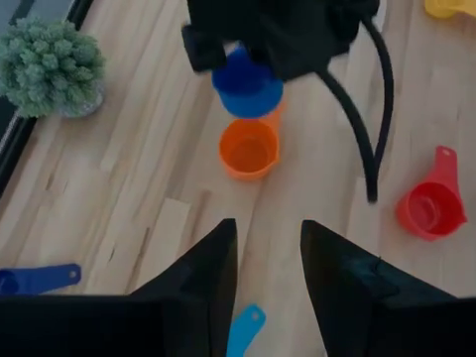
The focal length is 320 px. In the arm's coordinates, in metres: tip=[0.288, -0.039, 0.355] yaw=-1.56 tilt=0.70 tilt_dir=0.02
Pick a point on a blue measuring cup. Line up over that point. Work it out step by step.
Blue measuring cup: pixel (248, 88)
Where the gripper would land: (254, 284)
Error right in the image ≈ -0.009 m
Error up in the image ≈ 0.176 m
Image right, in the arm's axes = (cos(yaw), sin(yaw)) = (cos(-1.56), sin(-1.56)) = (0.011, -1.000)
Image up, in the arm's axes = (-sin(yaw), cos(yaw)) = (1.000, 0.011)
Move = error right × image right + error up × image up = -0.009 × (0.011, -1.000) + 0.176 × (1.000, 0.011) = (0.176, 0.011) m
New position = tip + move = (0.288, -0.039) + (0.176, 0.011) = (0.464, -0.028) m
Length of the move = √(0.176² + 0.011²) = 0.176 m
Lined up already (within 0.02 m)? 0.176 ≥ 0.02, so no
